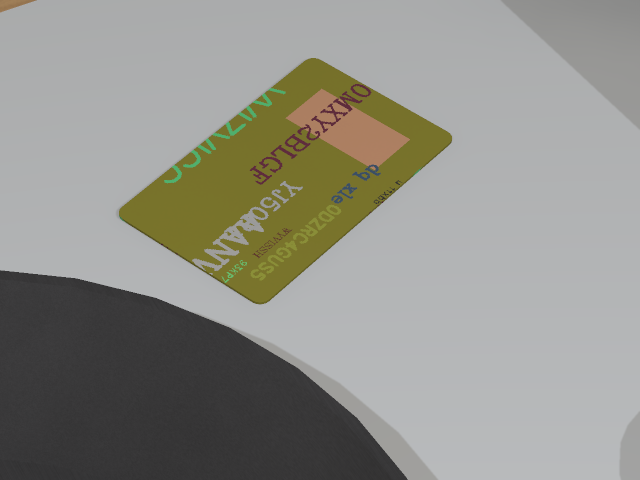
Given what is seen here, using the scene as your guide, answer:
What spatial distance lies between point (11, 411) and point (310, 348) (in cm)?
8.4

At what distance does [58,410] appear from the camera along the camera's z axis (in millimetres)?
638

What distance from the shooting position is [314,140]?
729mm

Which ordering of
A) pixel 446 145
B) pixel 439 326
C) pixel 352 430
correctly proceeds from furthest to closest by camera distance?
pixel 446 145, pixel 439 326, pixel 352 430

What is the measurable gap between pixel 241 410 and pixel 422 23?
0.619ft

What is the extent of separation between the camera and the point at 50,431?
63.9cm

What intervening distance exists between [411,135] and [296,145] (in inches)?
1.31

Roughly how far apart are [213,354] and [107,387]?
31 mm

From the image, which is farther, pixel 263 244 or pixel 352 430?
pixel 263 244

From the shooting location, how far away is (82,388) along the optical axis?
0.635 metres

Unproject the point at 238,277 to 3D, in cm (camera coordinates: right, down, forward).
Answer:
(-2.2, 1.0, 69.2)

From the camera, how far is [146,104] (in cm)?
74.0

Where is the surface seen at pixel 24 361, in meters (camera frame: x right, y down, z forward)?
(-0.074, 0.030, 0.635)

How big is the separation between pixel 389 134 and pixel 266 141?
35 mm

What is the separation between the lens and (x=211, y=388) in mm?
622

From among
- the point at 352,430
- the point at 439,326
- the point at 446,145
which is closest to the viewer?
the point at 352,430

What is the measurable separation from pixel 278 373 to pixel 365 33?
7.07 inches

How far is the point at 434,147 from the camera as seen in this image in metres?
0.727

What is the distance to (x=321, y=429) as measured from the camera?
60.4cm

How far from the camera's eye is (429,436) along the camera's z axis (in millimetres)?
655

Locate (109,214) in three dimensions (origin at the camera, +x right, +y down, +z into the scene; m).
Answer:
(-0.059, -0.007, 0.709)

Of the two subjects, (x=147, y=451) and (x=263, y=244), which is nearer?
(x=147, y=451)

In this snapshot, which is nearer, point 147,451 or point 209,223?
point 147,451
